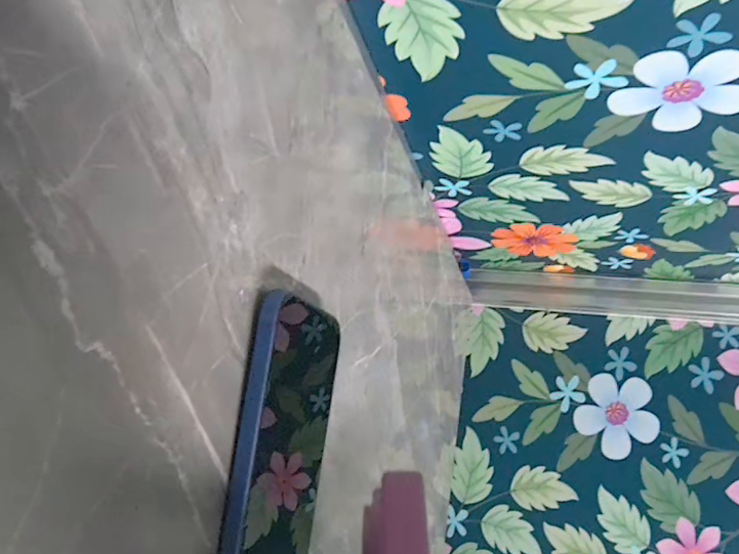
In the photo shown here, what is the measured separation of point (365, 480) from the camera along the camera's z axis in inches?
16.49

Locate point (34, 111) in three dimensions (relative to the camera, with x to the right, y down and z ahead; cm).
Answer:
(-7.6, -3.5, 16.6)

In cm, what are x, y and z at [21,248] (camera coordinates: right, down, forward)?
(-7.9, -0.5, 16.3)

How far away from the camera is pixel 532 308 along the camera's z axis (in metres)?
0.78

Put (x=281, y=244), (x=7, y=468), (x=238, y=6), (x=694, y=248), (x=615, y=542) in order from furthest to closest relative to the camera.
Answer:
(x=615, y=542)
(x=694, y=248)
(x=281, y=244)
(x=238, y=6)
(x=7, y=468)

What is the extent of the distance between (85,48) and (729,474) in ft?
2.30

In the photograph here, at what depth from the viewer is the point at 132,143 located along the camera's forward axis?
0.20 metres

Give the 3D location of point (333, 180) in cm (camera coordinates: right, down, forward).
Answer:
(-1.7, -4.3, 34.3)

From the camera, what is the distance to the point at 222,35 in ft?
0.79

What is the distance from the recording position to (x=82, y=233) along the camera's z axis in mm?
181

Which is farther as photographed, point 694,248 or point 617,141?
point 694,248

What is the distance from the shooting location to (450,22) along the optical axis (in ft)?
1.31

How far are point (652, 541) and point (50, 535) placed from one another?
2.152 ft

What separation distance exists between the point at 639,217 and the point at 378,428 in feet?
1.02

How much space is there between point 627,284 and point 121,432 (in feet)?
2.10

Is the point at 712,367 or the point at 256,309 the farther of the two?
the point at 712,367

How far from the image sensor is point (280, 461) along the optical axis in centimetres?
27.4

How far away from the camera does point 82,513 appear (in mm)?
184

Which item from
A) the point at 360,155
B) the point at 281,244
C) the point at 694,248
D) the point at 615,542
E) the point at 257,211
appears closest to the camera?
the point at 257,211

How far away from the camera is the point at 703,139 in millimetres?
469

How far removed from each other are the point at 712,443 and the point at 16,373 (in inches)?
27.39

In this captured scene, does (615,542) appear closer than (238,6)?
No

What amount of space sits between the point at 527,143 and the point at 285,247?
0.28 metres
